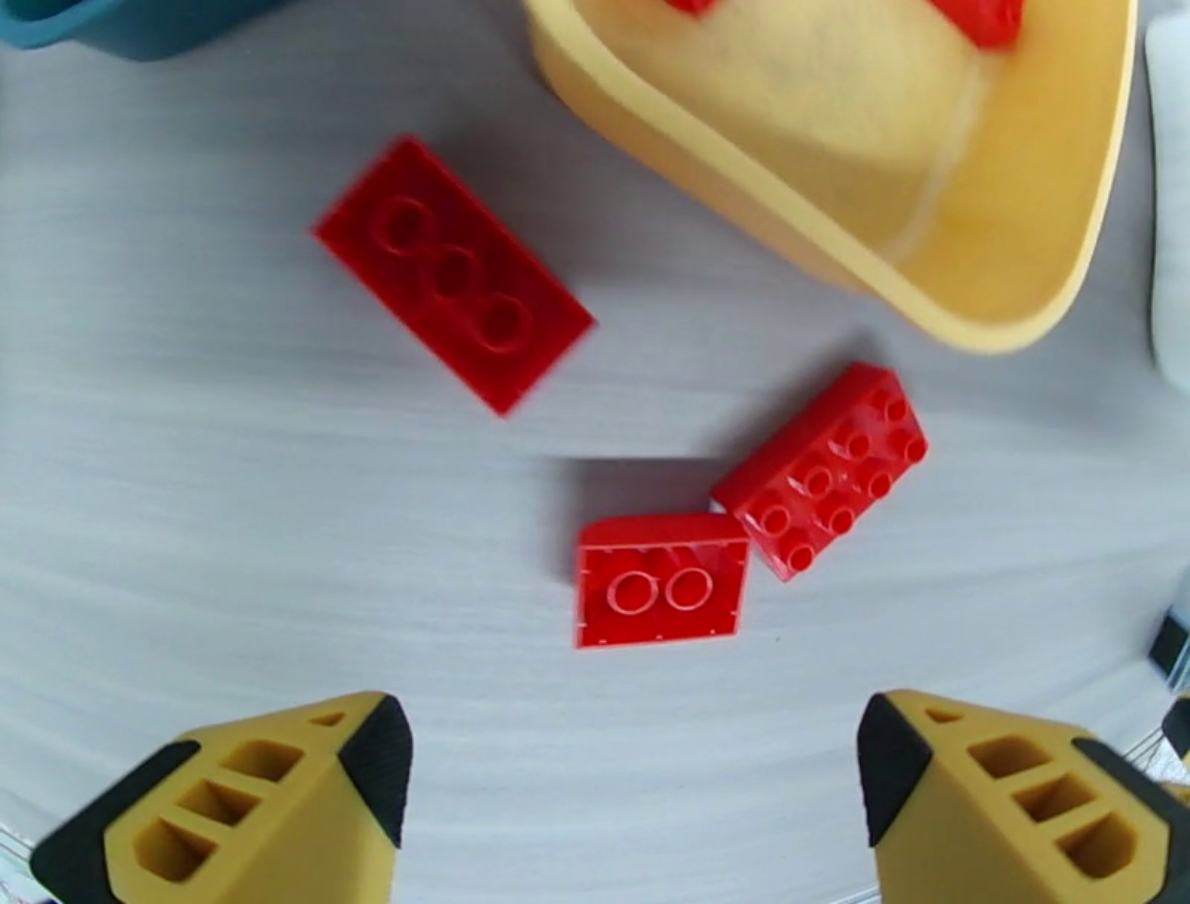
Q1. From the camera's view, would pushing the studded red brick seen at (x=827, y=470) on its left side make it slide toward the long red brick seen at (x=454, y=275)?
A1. no

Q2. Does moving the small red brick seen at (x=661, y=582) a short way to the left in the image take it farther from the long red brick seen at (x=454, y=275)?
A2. no

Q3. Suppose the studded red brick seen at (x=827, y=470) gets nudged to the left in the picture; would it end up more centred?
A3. yes

